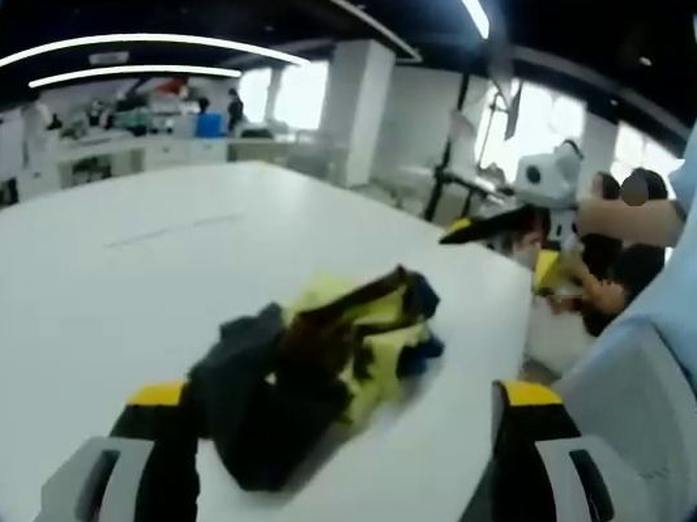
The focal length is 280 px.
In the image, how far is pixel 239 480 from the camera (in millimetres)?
120

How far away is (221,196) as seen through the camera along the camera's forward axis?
0.651 metres

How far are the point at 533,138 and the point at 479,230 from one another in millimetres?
4656

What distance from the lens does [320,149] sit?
294.4 cm

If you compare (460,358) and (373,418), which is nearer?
(373,418)

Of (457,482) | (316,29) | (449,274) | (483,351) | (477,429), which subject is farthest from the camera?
(316,29)

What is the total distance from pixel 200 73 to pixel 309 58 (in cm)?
247.4

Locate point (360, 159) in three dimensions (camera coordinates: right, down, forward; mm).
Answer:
(216, -1725, 4518)

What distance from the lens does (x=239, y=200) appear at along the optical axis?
646 mm

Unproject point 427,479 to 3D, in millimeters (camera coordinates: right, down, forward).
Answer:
(64, 173, 163)

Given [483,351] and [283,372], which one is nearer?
[283,372]

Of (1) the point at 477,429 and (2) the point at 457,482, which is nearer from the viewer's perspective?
(2) the point at 457,482

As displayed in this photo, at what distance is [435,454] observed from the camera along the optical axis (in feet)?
0.608

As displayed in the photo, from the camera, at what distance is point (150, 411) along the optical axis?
0.065 metres

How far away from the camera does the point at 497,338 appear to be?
34.7 centimetres

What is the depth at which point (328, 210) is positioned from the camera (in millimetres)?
696

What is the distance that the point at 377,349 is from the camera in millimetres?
213

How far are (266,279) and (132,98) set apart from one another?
629.4cm

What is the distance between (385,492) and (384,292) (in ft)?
0.554

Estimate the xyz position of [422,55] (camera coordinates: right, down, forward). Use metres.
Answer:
(1.375, -3.782, 3.941)

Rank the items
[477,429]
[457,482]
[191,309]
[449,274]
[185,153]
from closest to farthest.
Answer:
[457,482] < [477,429] < [191,309] < [449,274] < [185,153]

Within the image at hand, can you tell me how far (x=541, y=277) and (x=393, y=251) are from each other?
34.8cm

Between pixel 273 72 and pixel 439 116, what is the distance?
3755 mm
